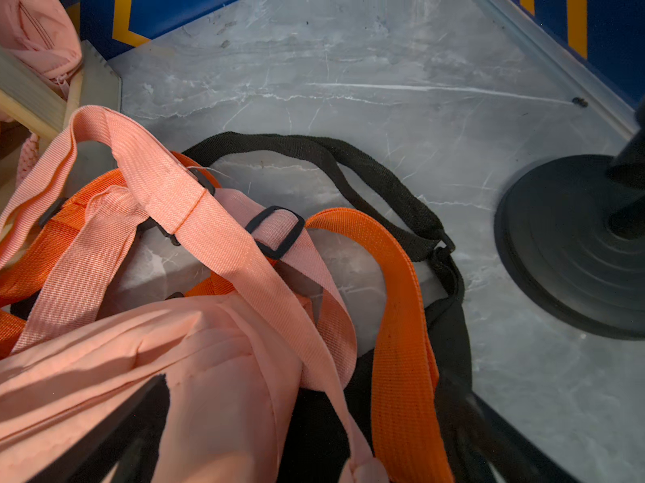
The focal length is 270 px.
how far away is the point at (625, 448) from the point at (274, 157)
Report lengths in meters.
Approximately 0.292 meters.

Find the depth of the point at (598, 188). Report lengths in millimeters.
Approximately 188 millimeters.

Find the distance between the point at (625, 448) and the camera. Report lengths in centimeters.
Approximately 15.9 centimeters.

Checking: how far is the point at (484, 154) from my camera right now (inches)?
Approximately 9.1 inches.

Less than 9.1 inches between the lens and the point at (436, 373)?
Yes.

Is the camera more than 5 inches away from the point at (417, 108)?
Yes.

